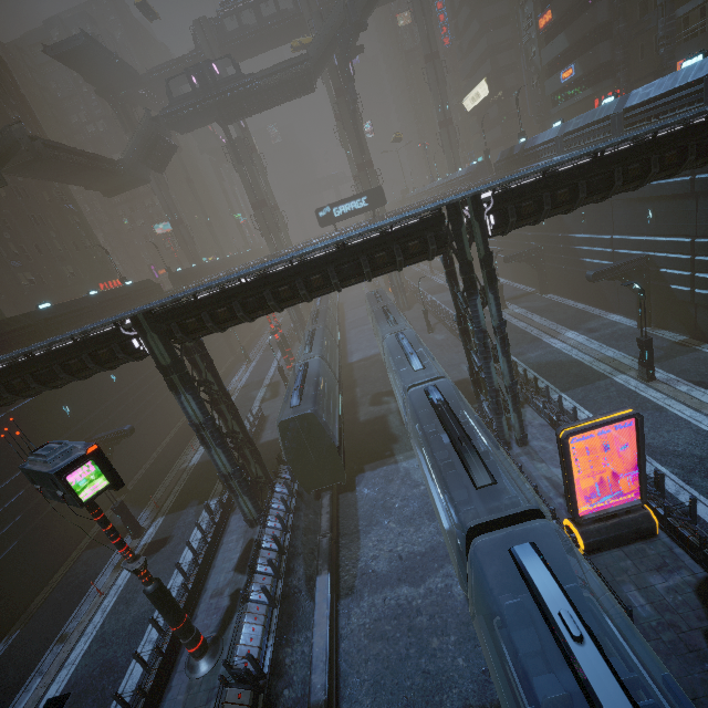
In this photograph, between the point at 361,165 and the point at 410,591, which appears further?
the point at 361,165

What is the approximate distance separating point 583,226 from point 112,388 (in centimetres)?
3963

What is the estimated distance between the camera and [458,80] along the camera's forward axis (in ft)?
251

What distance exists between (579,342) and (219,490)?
26232 mm

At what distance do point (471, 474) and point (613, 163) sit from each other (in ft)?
40.4

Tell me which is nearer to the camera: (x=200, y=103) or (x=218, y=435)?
(x=218, y=435)

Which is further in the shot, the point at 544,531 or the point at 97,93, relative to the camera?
the point at 97,93

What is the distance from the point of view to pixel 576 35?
3384 cm

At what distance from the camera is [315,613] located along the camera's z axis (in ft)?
44.6

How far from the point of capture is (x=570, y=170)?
12773mm

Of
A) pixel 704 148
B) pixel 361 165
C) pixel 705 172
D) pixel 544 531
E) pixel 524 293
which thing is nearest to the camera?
pixel 544 531

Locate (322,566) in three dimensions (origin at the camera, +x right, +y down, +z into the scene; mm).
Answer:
(-1369, 9249, 15375)

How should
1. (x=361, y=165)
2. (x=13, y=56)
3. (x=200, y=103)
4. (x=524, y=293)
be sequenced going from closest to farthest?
1. (x=524, y=293)
2. (x=200, y=103)
3. (x=361, y=165)
4. (x=13, y=56)

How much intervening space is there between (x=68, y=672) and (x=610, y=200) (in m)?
38.2

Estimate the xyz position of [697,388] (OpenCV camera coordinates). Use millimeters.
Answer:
(16708, 1695, 17219)

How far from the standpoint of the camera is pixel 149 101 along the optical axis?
5912 cm

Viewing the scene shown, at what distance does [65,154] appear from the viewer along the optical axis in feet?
110

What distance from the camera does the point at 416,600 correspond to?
44.4 feet

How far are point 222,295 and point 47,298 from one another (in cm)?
3854

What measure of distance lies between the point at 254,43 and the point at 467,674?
242 feet

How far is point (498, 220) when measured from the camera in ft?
44.2

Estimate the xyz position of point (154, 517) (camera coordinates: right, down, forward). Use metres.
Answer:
(-12.52, 10.23, 22.20)

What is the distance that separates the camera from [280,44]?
5662cm
